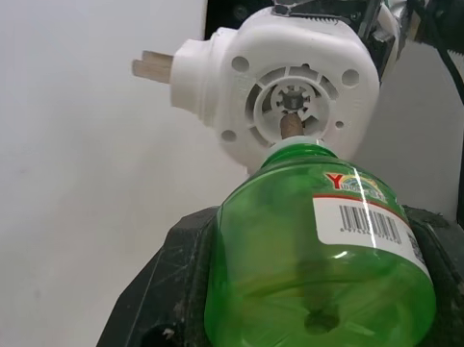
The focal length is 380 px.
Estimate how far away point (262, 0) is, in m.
0.20
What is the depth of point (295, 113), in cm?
13.6
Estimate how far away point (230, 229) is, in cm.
7.5
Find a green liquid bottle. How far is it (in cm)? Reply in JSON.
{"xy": [322, 289], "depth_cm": 6.4}
